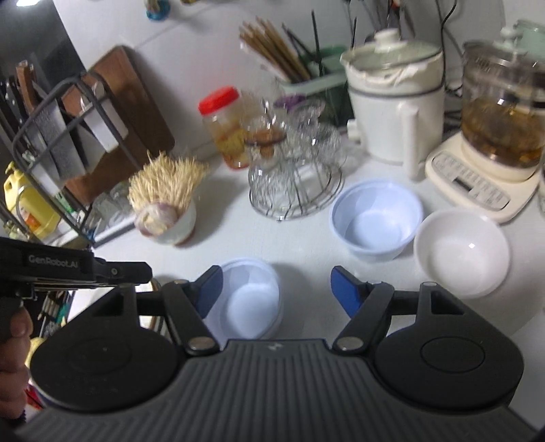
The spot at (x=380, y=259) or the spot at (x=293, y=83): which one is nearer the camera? the spot at (x=380, y=259)
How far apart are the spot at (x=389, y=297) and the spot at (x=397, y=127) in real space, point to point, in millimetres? 334 millimeters
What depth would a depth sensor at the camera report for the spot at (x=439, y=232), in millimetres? 255 millimeters
